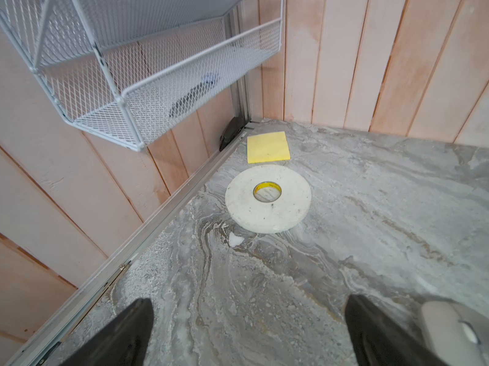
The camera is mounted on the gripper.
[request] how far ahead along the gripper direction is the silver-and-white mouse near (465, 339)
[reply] 2.4cm or so.
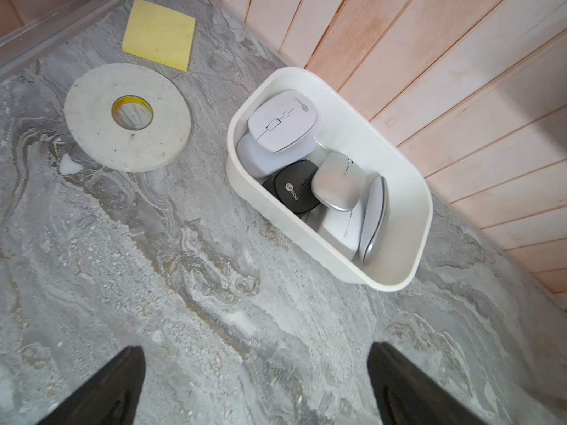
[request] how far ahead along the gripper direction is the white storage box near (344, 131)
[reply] 26.3cm or so.
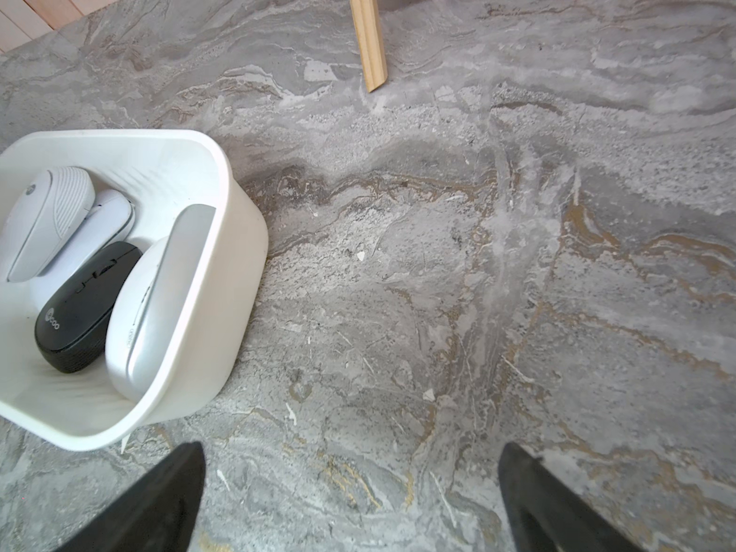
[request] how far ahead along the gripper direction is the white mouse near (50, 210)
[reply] 16.6cm or so.
